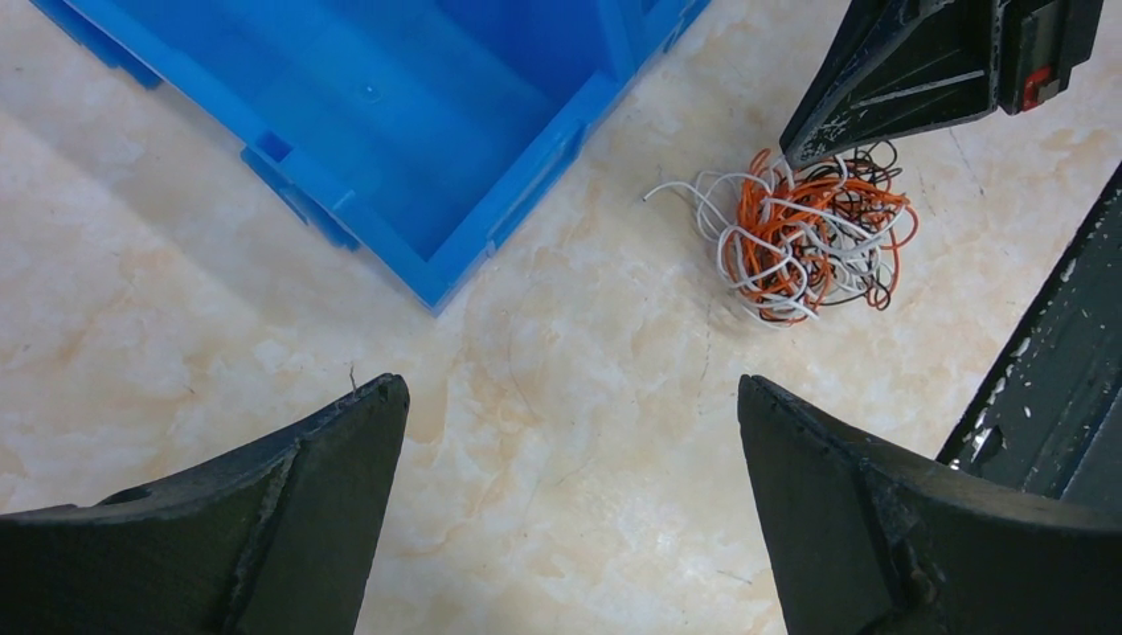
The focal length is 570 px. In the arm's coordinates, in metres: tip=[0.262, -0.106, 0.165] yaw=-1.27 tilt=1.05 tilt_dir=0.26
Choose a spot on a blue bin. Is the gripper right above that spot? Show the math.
Blue bin: at (414, 109)
Where the gripper would land: (549, 407)
Offset right in the image: about -0.076 m
Offset up in the image: about 0.162 m
Image right, in the arm's axes = (cos(yaw), sin(yaw)) = (cos(-1.27), sin(-1.27)) = (0.296, -0.955)
Image up, in the arm's axes = (-sin(yaw), cos(yaw)) = (0.955, 0.296)
Move = offset right * image right + offset up * image up = -0.076 * (0.296, -0.955) + 0.162 * (0.955, 0.296) = (0.132, 0.121) m
New position = tip + move = (0.262, -0.106) + (0.132, 0.121) = (0.394, 0.015) m
Distance to move = sqrt(0.132^2 + 0.121^2) = 0.179 m
Lined up (within 0.02 m)? 0.179 >= 0.02, so no
